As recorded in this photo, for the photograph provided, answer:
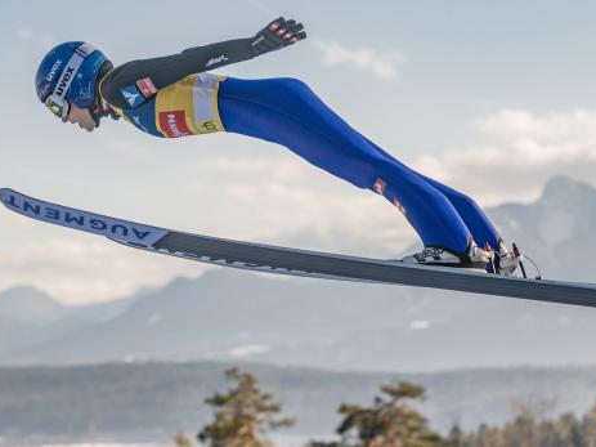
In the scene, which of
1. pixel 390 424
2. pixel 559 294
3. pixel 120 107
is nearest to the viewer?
pixel 559 294

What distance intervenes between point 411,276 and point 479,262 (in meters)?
0.50

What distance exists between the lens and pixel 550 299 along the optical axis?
605cm

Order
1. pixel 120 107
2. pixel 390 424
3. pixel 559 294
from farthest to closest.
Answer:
pixel 390 424, pixel 120 107, pixel 559 294

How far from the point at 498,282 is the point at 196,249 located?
2458 mm

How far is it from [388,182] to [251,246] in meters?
1.22

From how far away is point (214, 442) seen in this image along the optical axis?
5067cm

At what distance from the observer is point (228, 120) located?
7.33 metres

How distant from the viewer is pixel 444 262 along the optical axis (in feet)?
21.6

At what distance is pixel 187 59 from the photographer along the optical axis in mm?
6907

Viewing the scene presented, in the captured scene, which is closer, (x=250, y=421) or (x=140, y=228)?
(x=140, y=228)

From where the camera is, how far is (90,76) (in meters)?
7.79

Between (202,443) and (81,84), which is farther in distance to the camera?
(202,443)

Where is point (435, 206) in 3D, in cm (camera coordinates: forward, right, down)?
(663, 92, -11)

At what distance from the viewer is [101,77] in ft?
25.5

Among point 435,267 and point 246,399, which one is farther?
point 246,399

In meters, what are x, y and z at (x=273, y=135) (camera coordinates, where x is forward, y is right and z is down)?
(7.14, -0.17, -0.63)

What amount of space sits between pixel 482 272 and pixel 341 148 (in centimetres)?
128

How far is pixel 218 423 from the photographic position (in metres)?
52.9

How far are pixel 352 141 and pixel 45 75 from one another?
2.66 m

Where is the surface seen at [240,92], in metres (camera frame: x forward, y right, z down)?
(7.22, -0.42, -0.95)

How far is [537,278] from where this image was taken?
254 inches

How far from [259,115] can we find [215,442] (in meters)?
45.2
